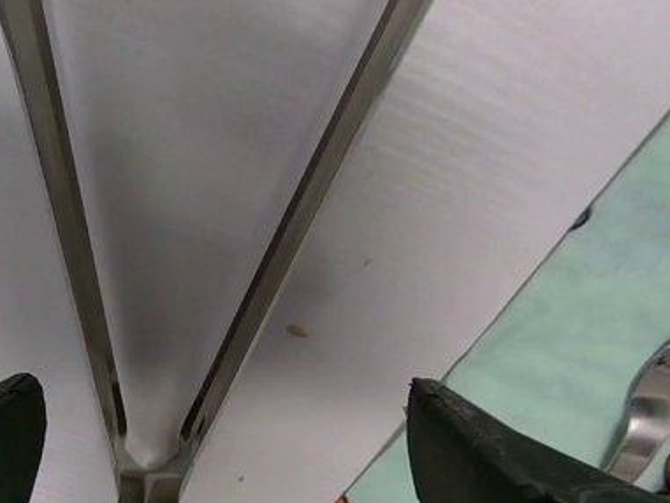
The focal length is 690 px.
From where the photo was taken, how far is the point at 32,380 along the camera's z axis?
13.5 cm

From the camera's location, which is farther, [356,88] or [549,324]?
[549,324]

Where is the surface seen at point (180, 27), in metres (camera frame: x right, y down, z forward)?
(-0.034, -0.049, 0.153)

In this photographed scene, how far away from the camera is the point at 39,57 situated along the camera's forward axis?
0.153 metres

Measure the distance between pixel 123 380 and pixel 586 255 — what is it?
13.6 cm

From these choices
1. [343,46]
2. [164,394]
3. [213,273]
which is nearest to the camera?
[343,46]

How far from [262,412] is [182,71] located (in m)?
0.108

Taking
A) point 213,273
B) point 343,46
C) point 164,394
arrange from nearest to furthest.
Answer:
point 343,46
point 213,273
point 164,394

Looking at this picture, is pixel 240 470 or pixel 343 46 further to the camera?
pixel 240 470

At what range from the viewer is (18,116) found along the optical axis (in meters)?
0.160

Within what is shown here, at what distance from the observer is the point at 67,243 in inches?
7.05

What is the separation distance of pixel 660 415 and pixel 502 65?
12.2 cm

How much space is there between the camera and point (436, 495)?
0.411ft

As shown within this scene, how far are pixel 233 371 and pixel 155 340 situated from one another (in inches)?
0.99

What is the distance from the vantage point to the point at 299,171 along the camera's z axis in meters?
0.172

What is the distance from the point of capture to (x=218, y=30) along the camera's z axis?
154 millimetres

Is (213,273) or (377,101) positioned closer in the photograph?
(377,101)

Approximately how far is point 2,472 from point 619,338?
0.165m

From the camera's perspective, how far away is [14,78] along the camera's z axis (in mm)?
155

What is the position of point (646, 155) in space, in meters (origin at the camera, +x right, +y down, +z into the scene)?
(0.072, -0.022, 0.175)

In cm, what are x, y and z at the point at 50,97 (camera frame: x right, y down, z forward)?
(-6.7, -3.6, 15.8)

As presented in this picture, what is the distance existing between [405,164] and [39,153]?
9.0 cm

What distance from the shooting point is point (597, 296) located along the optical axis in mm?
195
